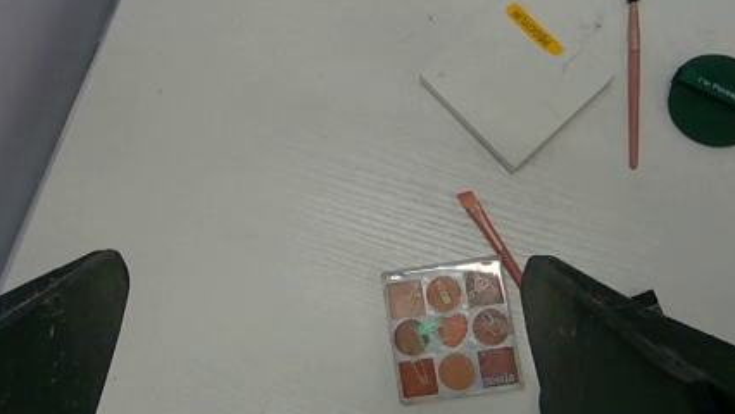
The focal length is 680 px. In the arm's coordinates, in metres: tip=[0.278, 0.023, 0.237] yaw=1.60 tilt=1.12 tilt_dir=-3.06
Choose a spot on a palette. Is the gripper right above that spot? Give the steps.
Palette: at (452, 338)
Spot straight below the gripper: (386, 317)
Offset right in the image ≈ 0.035 m
Offset up in the image ≈ -0.011 m
Image right, in the arm's axes = (cos(yaw), sin(yaw)) = (cos(1.60), sin(1.60)) = (-0.029, 1.000)
Image up, in the arm's axes = (-sin(yaw), cos(yaw)) = (-1.000, -0.029)
Move = offset right × image right + offset up × image up = 0.035 × (-0.029, 1.000) + (-0.011) × (-1.000, -0.029) = (0.010, 0.035) m
Target = tip + move = (0.278, 0.023) + (0.010, 0.035) = (0.288, 0.058) m
Length of the move = √(0.010² + 0.035²) = 0.036 m
Lined up (within 0.02 m)? 0.036 ≥ 0.02, so no
